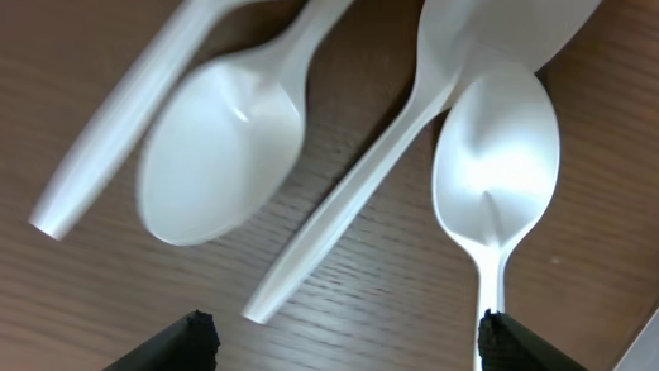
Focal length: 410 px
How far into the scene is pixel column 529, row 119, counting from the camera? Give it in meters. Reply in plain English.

About 0.117 meters.

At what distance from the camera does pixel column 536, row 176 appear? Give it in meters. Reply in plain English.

Estimated at 0.122 meters.

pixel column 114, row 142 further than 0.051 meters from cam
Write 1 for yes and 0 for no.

1

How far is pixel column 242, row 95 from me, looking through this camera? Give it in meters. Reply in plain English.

0.113 meters or so.

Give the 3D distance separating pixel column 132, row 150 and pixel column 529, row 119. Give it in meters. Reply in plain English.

0.120 meters or so.

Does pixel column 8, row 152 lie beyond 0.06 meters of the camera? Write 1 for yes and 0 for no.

1

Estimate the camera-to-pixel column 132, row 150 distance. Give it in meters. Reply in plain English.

It's roughly 0.129 meters from the lens.

